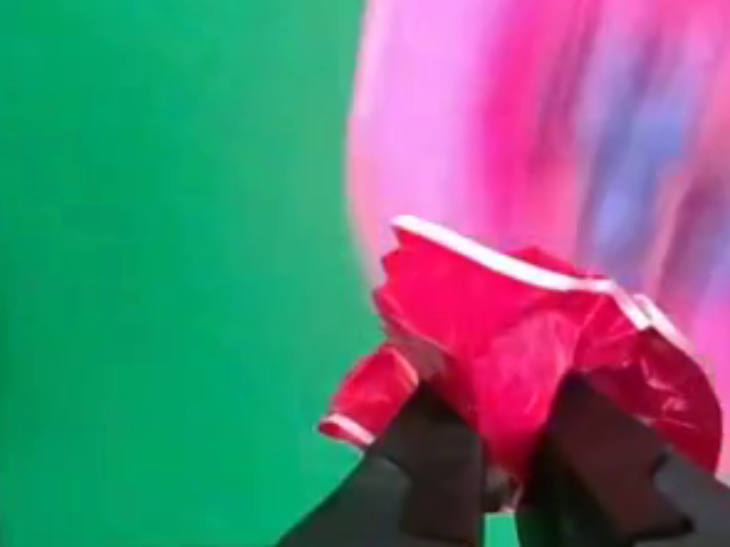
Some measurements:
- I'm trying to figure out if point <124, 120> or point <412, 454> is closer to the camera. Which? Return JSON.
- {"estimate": "point <412, 454>"}
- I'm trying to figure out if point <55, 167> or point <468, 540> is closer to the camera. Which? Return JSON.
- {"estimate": "point <468, 540>"}
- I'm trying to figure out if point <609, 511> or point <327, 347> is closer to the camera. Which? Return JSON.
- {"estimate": "point <609, 511>"}
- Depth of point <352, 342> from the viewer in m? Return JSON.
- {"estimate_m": 0.294}
